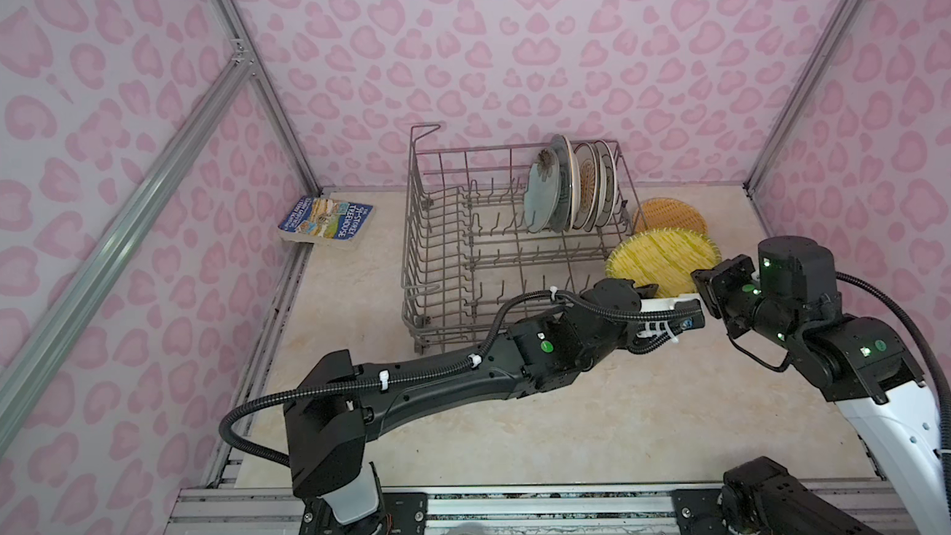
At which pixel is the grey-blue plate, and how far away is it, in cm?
(561, 143), 95.7 cm
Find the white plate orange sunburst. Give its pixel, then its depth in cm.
(590, 179), 96.6 cm
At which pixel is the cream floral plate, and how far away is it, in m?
(603, 152), 0.978 m
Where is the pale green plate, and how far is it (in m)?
(542, 184), 1.079 m
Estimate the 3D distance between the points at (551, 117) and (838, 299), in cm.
74.5
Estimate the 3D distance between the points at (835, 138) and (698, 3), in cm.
41.2
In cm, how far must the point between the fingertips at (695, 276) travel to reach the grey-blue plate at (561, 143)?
39.8
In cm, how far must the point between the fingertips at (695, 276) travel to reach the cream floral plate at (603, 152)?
37.1
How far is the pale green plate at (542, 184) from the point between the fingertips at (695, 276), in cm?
46.4
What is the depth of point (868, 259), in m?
0.89
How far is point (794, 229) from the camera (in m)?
1.11
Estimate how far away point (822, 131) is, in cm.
101.1
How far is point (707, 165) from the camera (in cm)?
121.8
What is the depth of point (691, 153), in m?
1.20
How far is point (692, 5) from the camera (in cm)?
91.1
